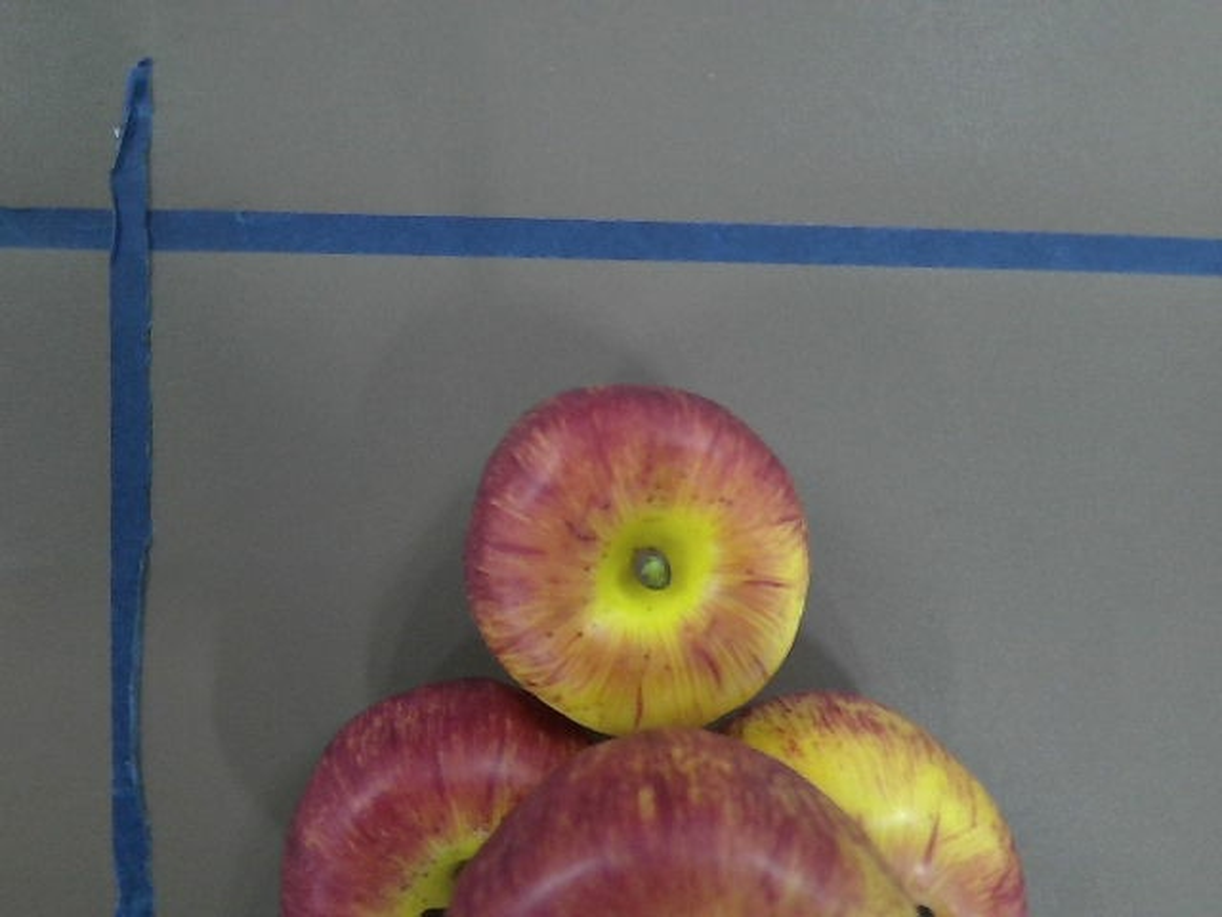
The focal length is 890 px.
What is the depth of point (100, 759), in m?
0.21
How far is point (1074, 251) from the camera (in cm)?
21.7
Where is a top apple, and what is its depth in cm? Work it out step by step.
Position in the image: (638, 558)
Endpoints: (467, 574), (807, 540)
Span in the image = sqrt((807 - 467)^2 + (574 - 540)^2) = 342 px
Actual span: about 6.2 cm
Distance from the camera = focal length * actual span / span in the image = 890 * 6.2 / 342 = 16.1 cm
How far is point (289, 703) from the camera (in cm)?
21.0
